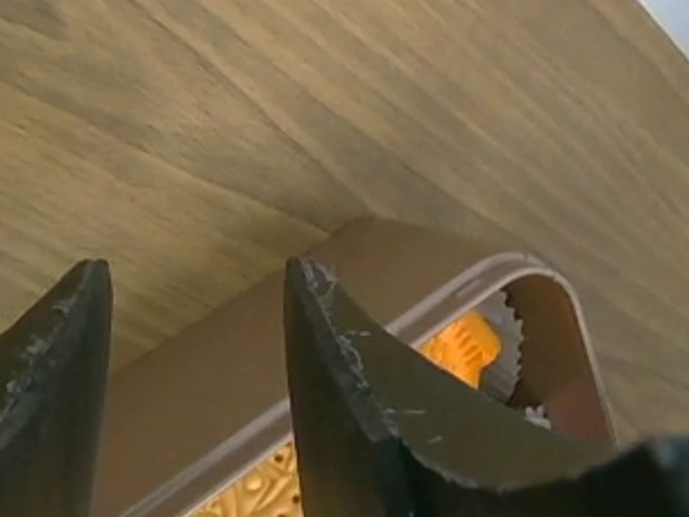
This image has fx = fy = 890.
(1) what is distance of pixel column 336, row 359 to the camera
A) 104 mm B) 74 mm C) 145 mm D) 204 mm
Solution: A
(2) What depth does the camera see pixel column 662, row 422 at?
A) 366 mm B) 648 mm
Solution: A
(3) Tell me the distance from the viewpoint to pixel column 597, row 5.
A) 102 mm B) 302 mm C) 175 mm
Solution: B
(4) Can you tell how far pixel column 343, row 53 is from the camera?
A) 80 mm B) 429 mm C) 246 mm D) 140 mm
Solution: C
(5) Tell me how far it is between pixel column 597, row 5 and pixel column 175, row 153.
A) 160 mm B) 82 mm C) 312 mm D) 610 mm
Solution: A
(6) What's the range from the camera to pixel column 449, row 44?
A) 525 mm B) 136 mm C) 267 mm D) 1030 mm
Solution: C
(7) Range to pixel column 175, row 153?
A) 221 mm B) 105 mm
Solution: A
